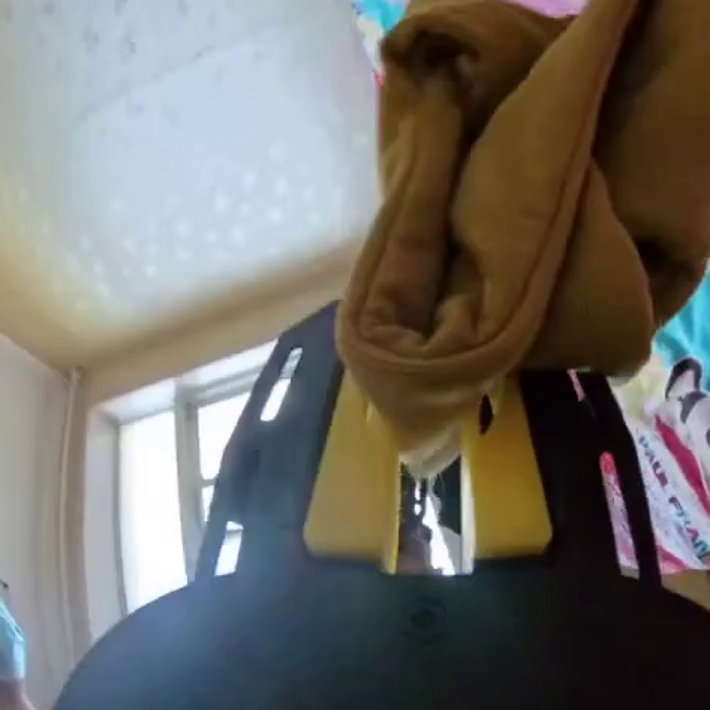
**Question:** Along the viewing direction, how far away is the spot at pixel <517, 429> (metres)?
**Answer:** 0.075

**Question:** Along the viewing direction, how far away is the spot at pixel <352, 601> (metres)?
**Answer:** 0.052

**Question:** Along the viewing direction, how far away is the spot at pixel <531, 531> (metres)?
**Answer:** 0.061

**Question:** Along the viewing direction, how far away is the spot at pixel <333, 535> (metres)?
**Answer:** 0.066

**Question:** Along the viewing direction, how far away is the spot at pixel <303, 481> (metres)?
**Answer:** 0.073

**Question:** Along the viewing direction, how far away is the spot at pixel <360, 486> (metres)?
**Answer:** 0.072

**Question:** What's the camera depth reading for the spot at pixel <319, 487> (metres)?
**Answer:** 0.072

